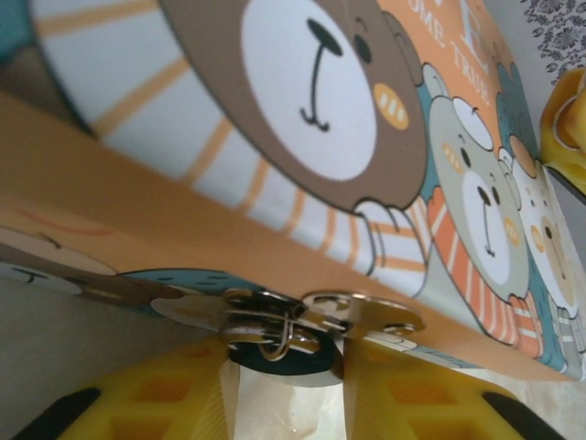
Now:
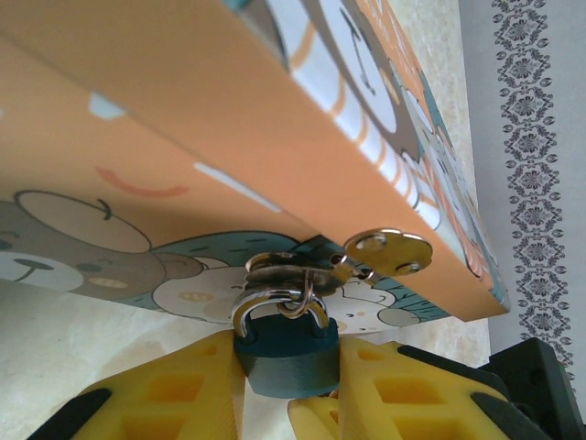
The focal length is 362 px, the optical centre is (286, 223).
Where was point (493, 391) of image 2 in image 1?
on the gripper
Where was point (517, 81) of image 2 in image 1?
[564, 52]
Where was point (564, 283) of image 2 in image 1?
out of view
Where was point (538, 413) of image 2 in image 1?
out of view
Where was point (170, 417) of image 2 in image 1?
on the gripper
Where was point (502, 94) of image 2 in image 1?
[549, 70]
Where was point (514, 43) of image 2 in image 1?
[549, 16]
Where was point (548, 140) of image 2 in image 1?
out of view
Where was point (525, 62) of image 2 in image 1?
[567, 31]
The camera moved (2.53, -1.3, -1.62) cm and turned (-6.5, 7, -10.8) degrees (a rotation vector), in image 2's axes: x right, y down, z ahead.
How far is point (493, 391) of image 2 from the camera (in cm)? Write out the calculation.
Match in image 1: it moves with the camera, so can't triangulate
Depth by eye: about 6.4 cm
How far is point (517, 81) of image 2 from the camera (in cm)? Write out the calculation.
Match in image 1: (564, 52)
Lens distortion: small
With the camera's turn undone = (564, 52) rotated by (6.5, -7, 10.8) degrees = (540, 67)
Parallax in x = 540 - 517 = 23 px
Pixels from centre = 540 - 286 = 254 px
Depth = (focal length * move right - pixels from centre * move ahead) / parallax = (362 * 2.53 - 254 * (-1.62)) / 23 = (915.86 - (-411.48)) / 23 = 1327.34 / 23 = 57.7 cm
